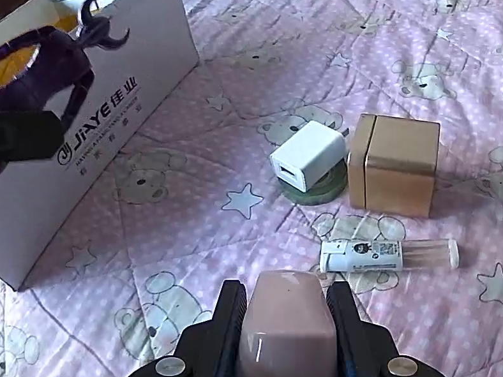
**Is the pink stapler closer to the camera or farther from it than the gold tin at 392,164? Format: JSON**
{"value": "closer"}

**Vertical direction only, in the image: which way is the white charger from the pink stapler, up or down? Format: JSON**
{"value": "up"}

**Keeping the white charger where it is, which way must the gold tin at 392,164 be moved to reach it, right or left? Format: JSON**
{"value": "left"}

**Would carrying the pink stapler to the white charger move it farther from the camera or closer to the camera? Format: JSON**
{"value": "farther"}

